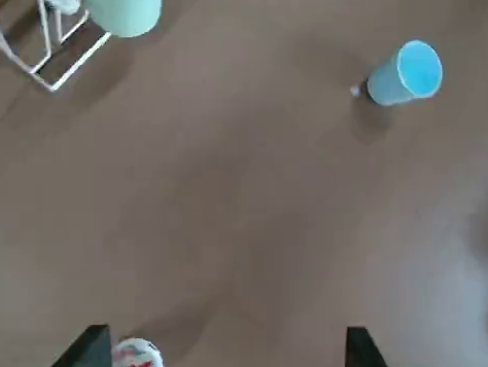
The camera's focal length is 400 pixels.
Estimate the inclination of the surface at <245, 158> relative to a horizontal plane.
0 degrees.
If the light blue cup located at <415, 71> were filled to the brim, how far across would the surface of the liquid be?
0.070 m.
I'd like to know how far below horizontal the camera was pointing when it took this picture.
71 degrees.
